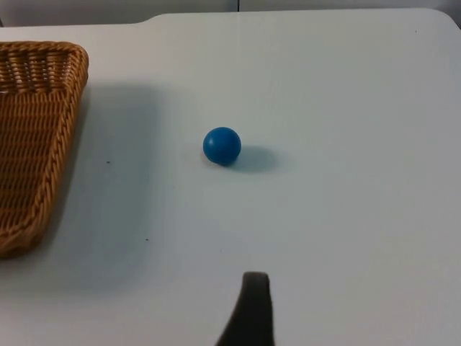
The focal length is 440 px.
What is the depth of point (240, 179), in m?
0.505
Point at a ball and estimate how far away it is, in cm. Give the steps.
Location: (222, 145)
Endpoints: (204, 137), (239, 154)
Span in the image = √((239 - 204)² + (154 - 137)²) = 39 px
Real span ≈ 4.4 cm
Distance from the camera = focal length · real span / span in the image = 440 · 4.4 / 39 = 49.6 cm
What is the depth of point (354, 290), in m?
0.417
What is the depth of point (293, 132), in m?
0.558
